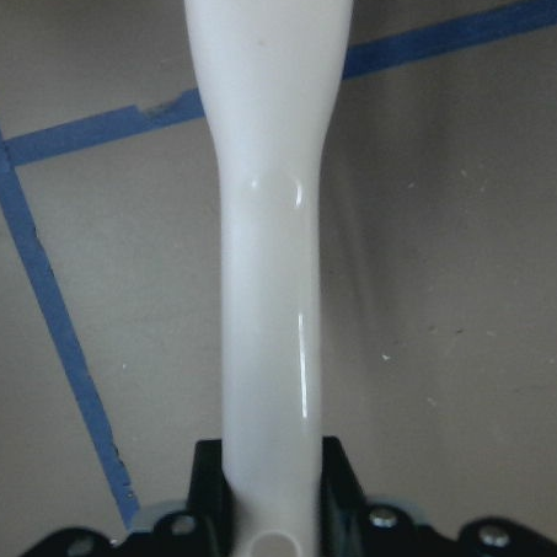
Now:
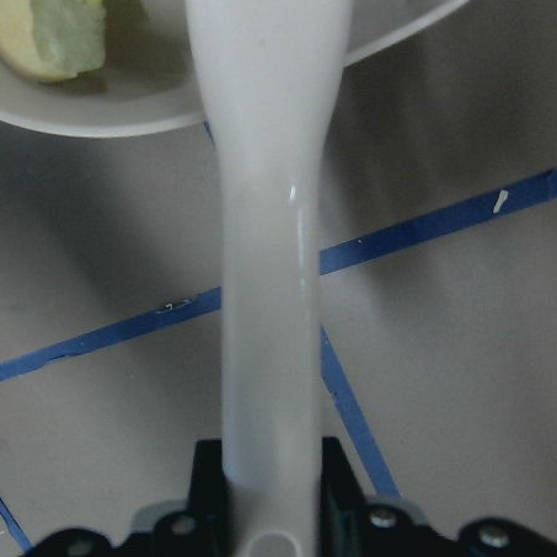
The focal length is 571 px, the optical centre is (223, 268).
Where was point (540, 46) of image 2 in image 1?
out of view
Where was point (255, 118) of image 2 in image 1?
moved
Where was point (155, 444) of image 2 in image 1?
out of view
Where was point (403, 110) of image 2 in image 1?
out of view
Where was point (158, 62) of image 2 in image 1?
out of view
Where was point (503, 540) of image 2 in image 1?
on the gripper
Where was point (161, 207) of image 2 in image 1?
out of view
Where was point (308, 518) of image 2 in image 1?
moved
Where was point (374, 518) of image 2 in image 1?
on the gripper
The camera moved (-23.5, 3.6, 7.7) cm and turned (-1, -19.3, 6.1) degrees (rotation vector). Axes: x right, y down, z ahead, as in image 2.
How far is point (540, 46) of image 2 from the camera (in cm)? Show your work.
Match in image 1: out of view, so can't triangulate
Estimated depth ≈ 18.5 cm
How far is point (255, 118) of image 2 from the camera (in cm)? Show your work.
Match in image 1: it moved, so can't triangulate
Estimated depth ≈ 12.4 cm
